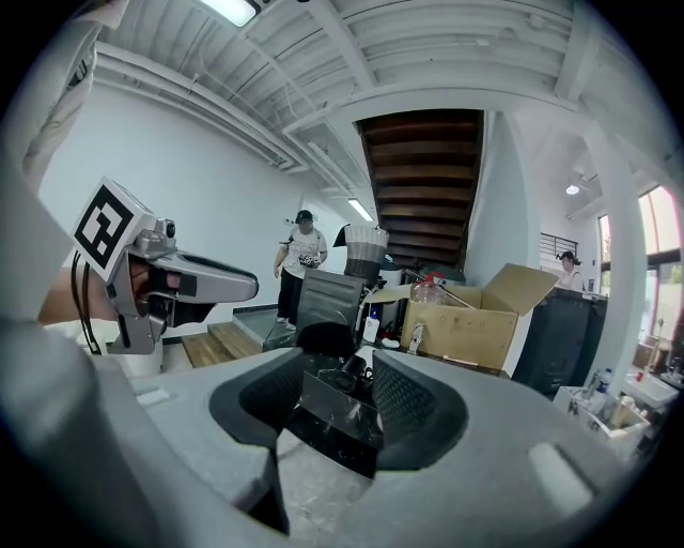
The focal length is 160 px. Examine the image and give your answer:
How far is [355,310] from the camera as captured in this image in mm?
1052

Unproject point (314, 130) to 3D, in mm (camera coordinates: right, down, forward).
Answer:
(-305, -1775, 1646)

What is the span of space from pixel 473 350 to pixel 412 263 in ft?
7.30

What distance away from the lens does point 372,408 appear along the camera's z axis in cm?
34.0

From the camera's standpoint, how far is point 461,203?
1636 mm

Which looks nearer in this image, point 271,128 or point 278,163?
point 271,128

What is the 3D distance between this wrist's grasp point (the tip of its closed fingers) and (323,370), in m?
0.46

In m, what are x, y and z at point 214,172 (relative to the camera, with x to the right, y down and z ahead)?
(-1.473, -1.159, 1.453)

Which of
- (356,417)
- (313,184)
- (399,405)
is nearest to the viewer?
(399,405)

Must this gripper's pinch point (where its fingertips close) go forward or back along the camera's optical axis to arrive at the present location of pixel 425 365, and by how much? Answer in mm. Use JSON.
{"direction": "back", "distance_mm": 38}

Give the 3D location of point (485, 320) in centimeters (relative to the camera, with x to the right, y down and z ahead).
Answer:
(66.0, 22.3, 56.2)

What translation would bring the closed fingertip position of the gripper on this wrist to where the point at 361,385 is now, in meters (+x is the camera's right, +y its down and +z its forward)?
(0.069, 0.261, 0.279)

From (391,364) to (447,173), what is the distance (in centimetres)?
211.7

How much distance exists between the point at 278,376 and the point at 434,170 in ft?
7.09

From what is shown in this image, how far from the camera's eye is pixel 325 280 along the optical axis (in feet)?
3.90

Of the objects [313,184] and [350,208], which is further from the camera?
[350,208]

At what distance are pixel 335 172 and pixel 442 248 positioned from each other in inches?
81.80

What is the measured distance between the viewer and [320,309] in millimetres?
1192

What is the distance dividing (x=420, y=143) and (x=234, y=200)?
7.514 feet

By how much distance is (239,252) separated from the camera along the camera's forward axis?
6.457 ft

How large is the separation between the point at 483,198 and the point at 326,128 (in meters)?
2.05

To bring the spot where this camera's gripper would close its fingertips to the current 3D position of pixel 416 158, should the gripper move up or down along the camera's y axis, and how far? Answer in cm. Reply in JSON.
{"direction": "up", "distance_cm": 130.8}

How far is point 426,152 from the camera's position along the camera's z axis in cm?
134.3

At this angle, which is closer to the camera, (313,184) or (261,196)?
(261,196)

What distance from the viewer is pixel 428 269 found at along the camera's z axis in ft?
5.41

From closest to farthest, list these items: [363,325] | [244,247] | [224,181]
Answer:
[363,325] → [224,181] → [244,247]

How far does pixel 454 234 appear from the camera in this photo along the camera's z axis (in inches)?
76.46
